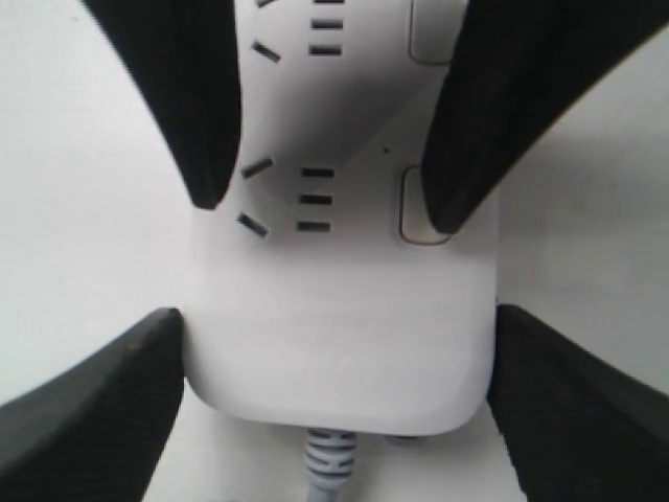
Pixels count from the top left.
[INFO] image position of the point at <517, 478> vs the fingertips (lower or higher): lower
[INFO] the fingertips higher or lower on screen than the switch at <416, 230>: lower
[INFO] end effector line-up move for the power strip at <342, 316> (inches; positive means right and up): [+0.0, +0.6]
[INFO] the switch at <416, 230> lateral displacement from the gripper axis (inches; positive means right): +0.7
